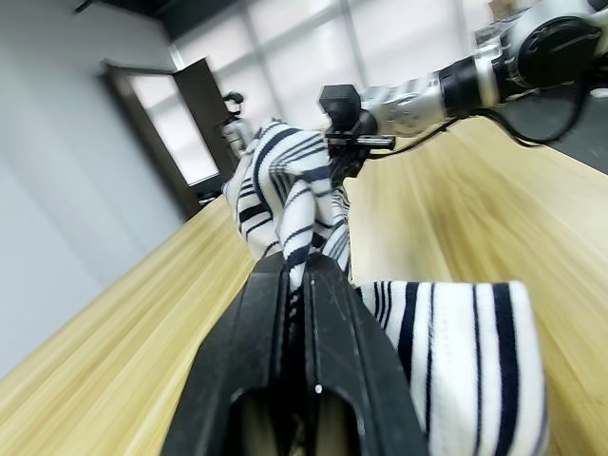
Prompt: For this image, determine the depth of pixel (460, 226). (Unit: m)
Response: 0.448

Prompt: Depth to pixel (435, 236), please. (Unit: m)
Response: 0.449

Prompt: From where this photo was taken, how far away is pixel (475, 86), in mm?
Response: 327

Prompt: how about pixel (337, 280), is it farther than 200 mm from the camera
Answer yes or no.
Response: no

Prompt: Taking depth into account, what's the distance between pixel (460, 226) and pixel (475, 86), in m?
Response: 0.199

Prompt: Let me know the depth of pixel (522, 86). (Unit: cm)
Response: 31.0

